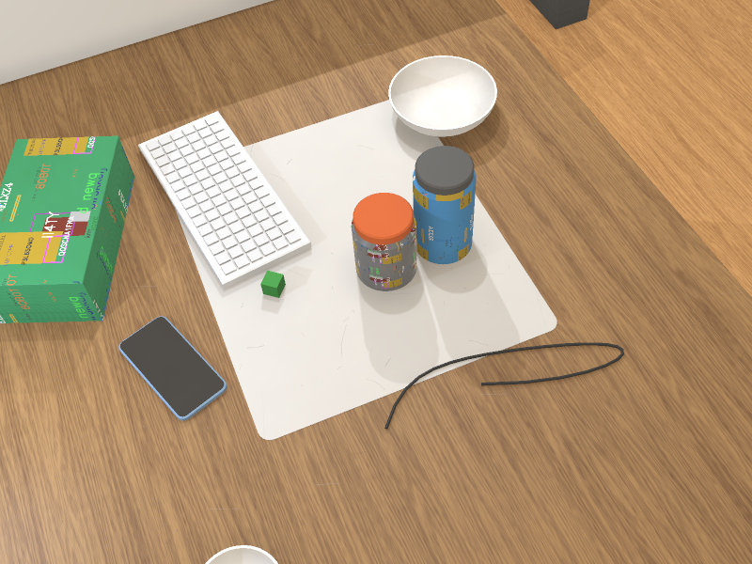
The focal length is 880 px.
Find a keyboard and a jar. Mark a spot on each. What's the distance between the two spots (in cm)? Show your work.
Keyboard: pixel (224, 199), depth ≈ 122.4 cm
Jar: pixel (384, 242), depth ≈ 105.5 cm
Gap in the image plane ≈ 23.1 cm
Depth gap = 122.4 − 105.5 = 16.9 cm
Distance = √(gap in the image plane² + depth gap²) = √(23.1² + 16.9²) = 28.6 cm
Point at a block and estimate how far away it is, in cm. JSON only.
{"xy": [273, 284], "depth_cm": 112.7}
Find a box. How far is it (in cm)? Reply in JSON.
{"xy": [61, 227], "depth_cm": 112.0}
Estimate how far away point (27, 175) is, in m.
1.178
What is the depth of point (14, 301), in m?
1.099
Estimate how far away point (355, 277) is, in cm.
115.5
